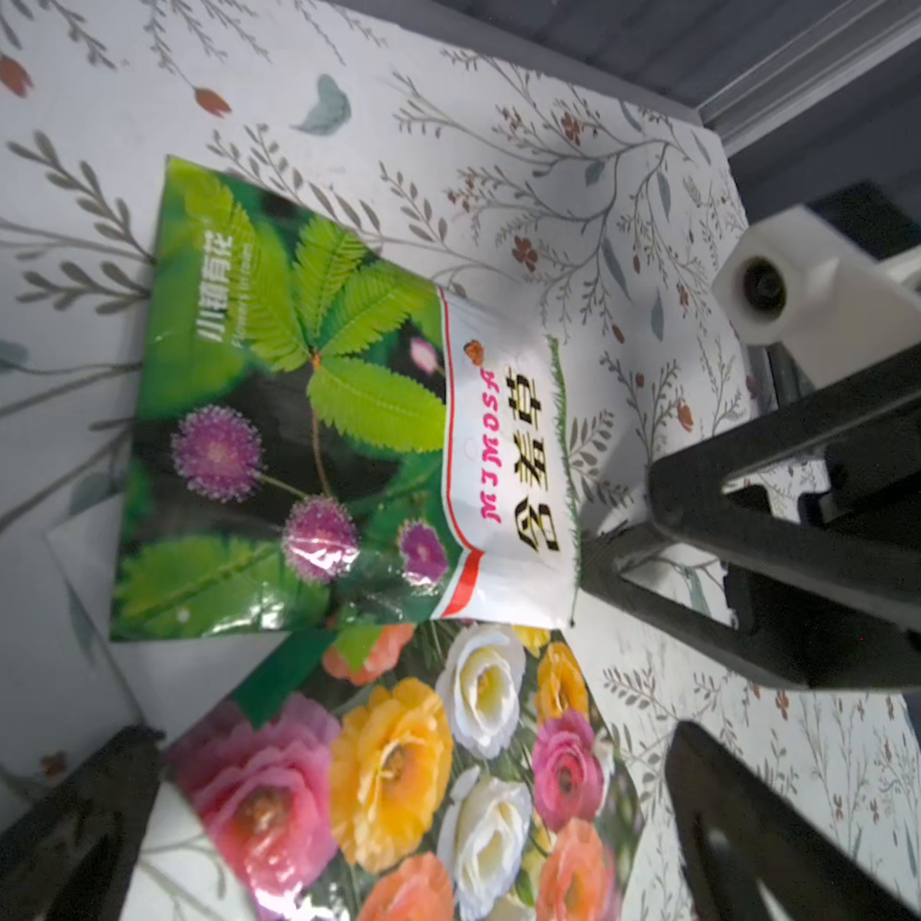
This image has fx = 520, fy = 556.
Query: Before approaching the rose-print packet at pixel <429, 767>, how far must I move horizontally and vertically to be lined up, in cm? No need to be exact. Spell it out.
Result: right: one centimetre, down: four centimetres
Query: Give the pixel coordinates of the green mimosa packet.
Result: <293, 399>
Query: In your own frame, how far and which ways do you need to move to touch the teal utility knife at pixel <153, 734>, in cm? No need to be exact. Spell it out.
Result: not visible
